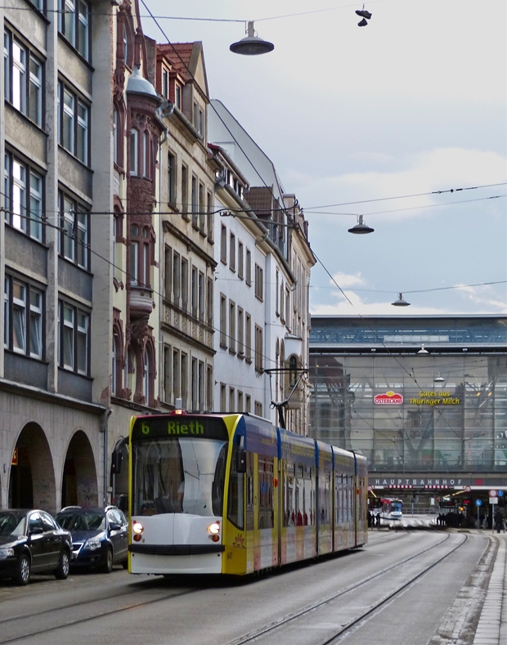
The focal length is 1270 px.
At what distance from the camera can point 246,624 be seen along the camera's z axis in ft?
48.8

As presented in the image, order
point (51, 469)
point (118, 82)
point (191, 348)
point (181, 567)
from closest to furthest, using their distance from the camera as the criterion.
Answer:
point (181, 567)
point (51, 469)
point (118, 82)
point (191, 348)

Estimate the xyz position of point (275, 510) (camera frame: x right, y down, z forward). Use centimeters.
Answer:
(42, 365, 2458)

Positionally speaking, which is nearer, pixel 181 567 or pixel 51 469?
pixel 181 567

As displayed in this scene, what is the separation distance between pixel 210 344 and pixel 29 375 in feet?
69.5

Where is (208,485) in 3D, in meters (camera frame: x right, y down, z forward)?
(-0.75, 2.71, 21.02)

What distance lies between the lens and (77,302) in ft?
116

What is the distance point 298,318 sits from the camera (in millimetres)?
77502

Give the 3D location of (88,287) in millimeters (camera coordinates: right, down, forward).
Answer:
(-4745, -1013, 36494)

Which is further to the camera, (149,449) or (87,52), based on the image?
(87,52)

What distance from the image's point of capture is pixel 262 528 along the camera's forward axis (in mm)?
23147

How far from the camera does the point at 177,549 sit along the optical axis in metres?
20.7

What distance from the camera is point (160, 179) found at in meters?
43.4

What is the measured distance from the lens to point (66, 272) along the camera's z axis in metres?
34.4

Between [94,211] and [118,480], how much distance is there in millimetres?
8882

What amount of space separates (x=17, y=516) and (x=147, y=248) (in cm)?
1864

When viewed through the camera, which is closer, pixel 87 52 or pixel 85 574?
pixel 85 574

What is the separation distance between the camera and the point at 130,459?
21471 millimetres

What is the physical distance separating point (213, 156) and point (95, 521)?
2587 centimetres

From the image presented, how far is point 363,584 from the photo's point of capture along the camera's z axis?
2315 centimetres

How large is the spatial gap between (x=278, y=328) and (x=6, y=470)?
129 ft

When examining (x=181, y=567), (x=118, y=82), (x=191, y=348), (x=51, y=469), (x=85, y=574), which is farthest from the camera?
(x=191, y=348)

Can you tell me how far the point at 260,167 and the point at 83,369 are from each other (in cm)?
3704
